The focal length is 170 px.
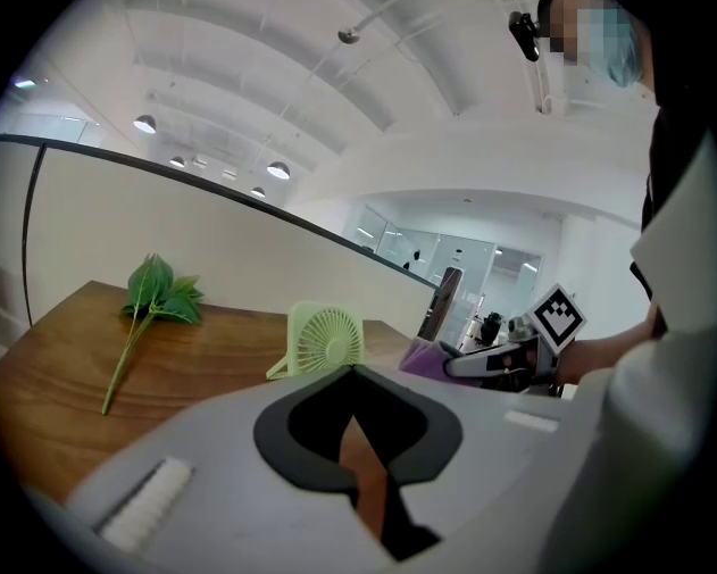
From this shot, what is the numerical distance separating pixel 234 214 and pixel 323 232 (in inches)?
9.66

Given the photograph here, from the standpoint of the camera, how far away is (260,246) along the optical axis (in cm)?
38.0

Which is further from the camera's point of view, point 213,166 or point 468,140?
point 213,166

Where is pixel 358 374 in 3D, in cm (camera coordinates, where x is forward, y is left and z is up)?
(9.7, 0.0, -5.3)

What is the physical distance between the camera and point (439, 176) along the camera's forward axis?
1.839 metres

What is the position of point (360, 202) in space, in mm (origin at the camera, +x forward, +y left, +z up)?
(3361, -54, 1762)

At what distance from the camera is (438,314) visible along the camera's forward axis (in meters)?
1.598

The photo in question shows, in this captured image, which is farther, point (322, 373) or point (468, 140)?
point (468, 140)

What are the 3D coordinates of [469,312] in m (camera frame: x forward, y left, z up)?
(2.938, -2.118, -0.483)

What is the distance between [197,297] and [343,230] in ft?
11.348

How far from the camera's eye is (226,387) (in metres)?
0.179

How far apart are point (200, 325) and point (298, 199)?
5248 millimetres

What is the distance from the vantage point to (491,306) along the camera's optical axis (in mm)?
2957

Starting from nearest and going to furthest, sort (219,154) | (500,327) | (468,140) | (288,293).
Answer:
(288,293), (468,140), (500,327), (219,154)

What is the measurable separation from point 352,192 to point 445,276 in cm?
244.0

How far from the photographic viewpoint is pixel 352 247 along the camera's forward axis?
1.890ft

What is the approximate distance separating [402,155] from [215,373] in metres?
3.228

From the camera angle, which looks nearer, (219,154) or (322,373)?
(322,373)

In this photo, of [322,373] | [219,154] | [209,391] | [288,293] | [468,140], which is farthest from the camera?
[219,154]

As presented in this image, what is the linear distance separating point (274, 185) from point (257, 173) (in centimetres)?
64.0

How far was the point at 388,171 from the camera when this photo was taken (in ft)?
8.129

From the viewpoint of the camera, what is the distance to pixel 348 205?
3.288m

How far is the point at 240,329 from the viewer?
316 mm
